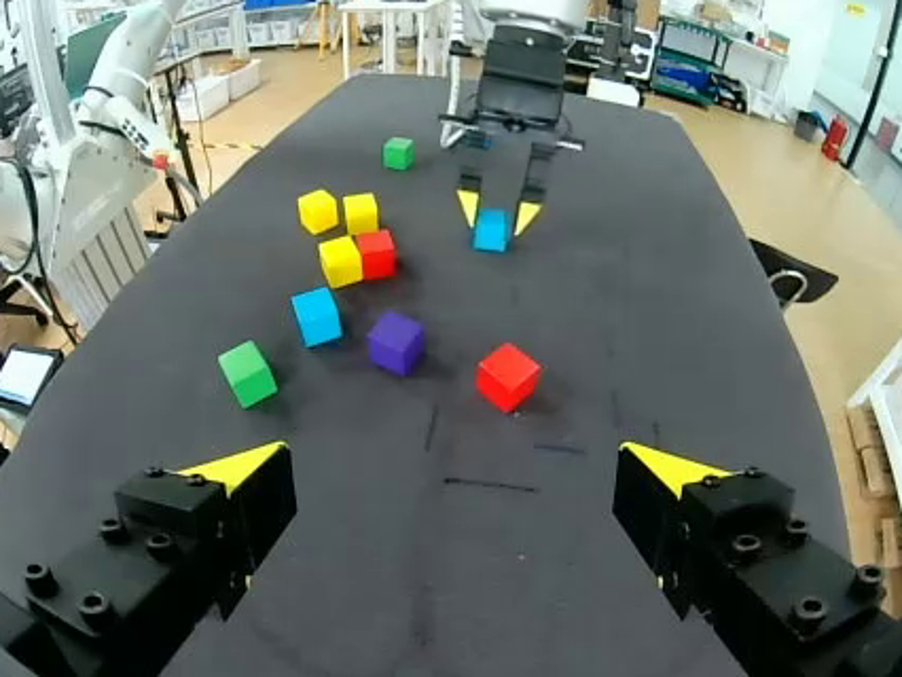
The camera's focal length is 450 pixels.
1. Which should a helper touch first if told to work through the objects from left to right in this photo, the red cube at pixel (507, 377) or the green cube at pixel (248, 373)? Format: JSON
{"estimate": "the green cube"}
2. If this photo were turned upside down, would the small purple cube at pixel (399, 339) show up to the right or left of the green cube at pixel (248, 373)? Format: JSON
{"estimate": "left"}
